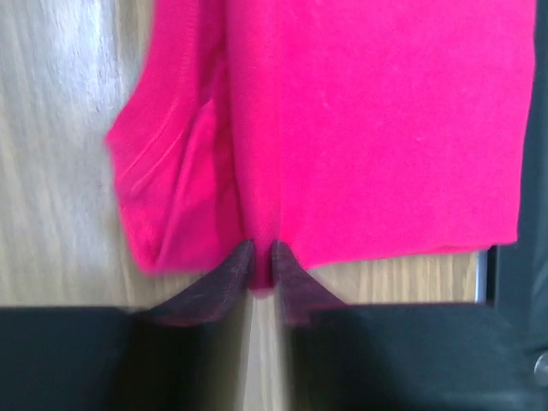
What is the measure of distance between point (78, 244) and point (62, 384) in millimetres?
143

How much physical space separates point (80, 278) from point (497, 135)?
24.3cm

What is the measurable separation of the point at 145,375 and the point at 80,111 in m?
0.145

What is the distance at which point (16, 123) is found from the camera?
5.54 inches

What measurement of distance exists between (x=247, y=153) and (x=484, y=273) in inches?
8.10

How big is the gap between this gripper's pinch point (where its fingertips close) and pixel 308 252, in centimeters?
3.4

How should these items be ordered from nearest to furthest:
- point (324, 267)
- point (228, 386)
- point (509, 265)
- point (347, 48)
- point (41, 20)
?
point (228, 386), point (41, 20), point (347, 48), point (324, 267), point (509, 265)

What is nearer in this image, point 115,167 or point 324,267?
point 115,167

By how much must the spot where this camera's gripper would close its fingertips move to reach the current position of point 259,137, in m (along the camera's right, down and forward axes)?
(-0.002, -0.050, 0.005)

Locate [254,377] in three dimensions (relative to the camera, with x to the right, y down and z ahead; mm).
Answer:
(-12, 95, 190)

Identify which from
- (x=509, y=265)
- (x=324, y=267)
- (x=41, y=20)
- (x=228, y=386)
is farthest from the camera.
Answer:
(x=509, y=265)

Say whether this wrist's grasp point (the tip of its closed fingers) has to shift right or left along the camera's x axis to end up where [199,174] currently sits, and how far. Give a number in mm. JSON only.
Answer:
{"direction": "left", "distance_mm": 30}

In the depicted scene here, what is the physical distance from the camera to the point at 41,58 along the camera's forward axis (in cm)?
14.1

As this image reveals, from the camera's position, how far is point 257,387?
191 mm

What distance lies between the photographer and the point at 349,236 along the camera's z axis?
18.1cm

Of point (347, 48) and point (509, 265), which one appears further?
point (509, 265)

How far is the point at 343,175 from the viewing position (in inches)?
6.93

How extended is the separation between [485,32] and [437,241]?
0.123 m

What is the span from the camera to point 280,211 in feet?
0.533

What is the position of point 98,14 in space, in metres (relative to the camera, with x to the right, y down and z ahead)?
(-0.079, -0.087, 0.147)

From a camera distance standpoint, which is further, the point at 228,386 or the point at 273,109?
the point at 273,109

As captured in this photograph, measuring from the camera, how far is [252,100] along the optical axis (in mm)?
151

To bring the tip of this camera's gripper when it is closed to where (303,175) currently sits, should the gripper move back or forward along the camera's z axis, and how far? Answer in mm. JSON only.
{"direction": "forward", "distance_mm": 20}

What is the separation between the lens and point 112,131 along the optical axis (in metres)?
0.153

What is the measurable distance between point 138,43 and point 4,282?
122 millimetres

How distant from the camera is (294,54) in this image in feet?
0.527

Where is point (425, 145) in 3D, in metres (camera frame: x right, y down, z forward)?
(0.084, -0.036, 0.187)
